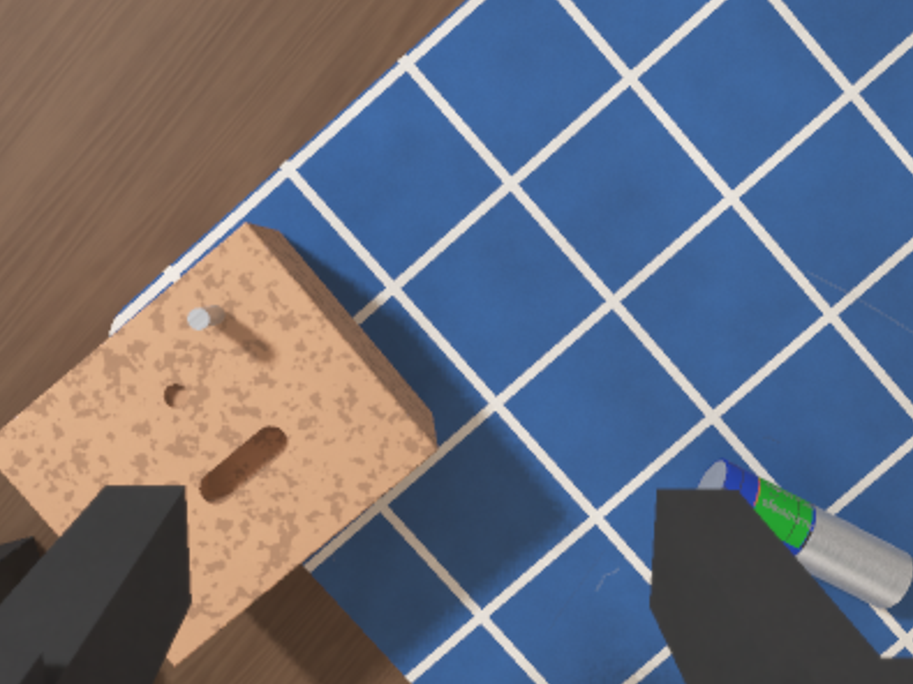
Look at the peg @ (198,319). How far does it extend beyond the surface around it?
2 cm
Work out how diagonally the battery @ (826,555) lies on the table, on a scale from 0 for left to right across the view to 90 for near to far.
27°
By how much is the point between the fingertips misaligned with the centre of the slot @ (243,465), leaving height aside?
5 cm
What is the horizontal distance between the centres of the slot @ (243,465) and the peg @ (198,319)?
4 cm
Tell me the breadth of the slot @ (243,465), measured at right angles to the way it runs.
1 cm
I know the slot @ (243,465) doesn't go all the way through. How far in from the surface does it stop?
1 cm
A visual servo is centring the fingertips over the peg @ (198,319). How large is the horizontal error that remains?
6 cm
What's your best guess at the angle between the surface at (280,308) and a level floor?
0°
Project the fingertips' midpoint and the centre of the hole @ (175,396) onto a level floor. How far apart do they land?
7 cm
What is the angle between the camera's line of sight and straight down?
5°
